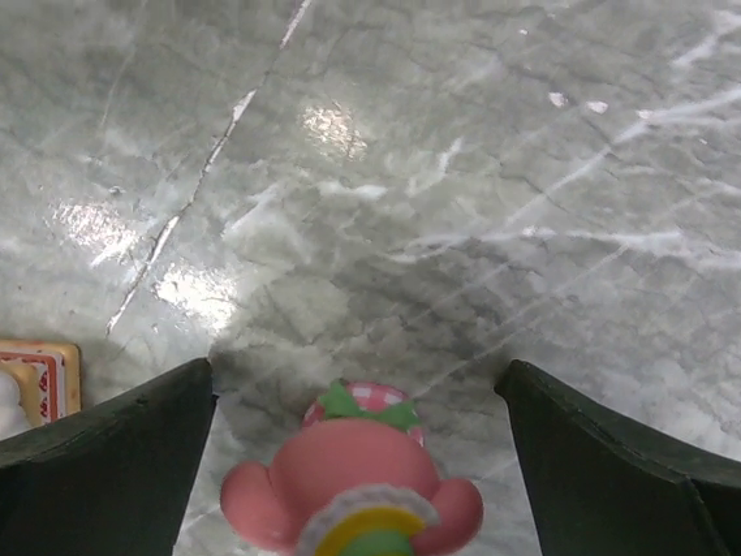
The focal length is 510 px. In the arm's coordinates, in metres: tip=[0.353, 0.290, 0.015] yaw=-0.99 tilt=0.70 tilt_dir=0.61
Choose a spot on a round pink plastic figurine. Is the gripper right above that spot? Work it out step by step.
Round pink plastic figurine: at (350, 501)
Spot straight below the gripper: (359, 373)
Error right in the image ≈ 0.002 m
Error up in the image ≈ -0.010 m
Image right, in the arm's axes = (cos(yaw), sin(yaw)) = (cos(-0.99), sin(-0.99)) = (0.549, -0.836)
Image up, in the arm's axes = (-sin(yaw), cos(yaw)) = (0.836, 0.549)
Move = error right * image right + error up * image up = 0.002 * (0.549, -0.836) + (-0.010) * (0.836, 0.549) = (-0.007, -0.007) m
Target = tip + move = (0.353, 0.290) + (-0.007, -0.007) = (0.346, 0.283) m
Length of the move = sqrt((-0.007)^2 + (-0.007)^2) = 0.010 m
Lined up (within 0.02 m)? 0.010 < 0.02, so yes
